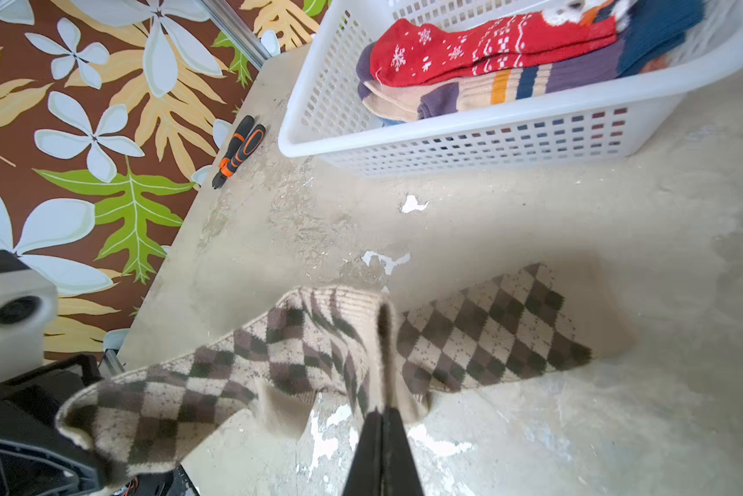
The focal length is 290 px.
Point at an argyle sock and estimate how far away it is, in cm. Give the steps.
Position in the image: (158, 419)
Endpoints: (59, 431), (604, 290)
Apparent span = √((604 − 59)² + (431 − 290)²) = 563 px
Real span ≈ 36.1 cm
Depth = focal length × real span ÷ apparent span = 290 × 36.1 ÷ 563 = 18.6 cm
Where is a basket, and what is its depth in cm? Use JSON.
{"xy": [596, 121], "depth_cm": 18.5}
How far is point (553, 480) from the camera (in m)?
0.189
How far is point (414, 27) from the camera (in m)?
0.340
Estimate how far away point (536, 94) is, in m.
0.249
